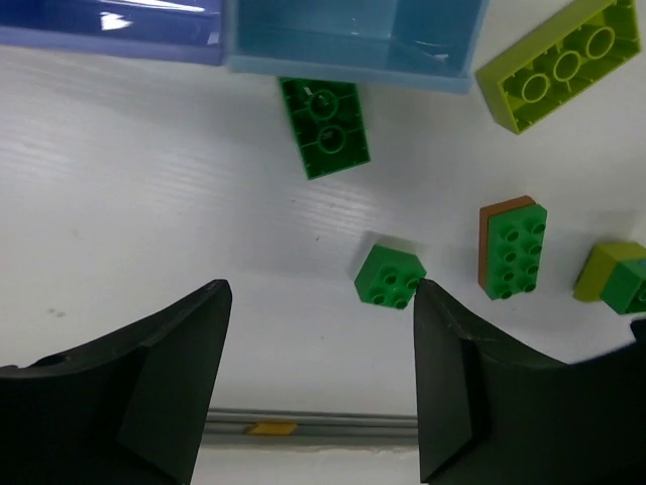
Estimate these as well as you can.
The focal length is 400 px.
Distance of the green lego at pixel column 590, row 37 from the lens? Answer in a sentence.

The estimated depth of the green lego at pixel column 590, row 37 from the camera is 174 mm.

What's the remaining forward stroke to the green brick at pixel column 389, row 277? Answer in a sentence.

Counting only the direction the gripper points, the green brick at pixel column 389, row 277 is ahead of the jaw tips by 57 mm.

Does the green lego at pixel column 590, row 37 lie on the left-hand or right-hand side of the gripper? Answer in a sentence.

To center on the green lego at pixel column 590, row 37, the arm must translate right.

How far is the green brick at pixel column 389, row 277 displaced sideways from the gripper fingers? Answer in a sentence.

The sideways correction needed to align the end effector with the green brick at pixel column 389, row 277 is 46 mm right.

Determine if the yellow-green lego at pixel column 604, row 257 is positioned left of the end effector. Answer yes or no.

No.

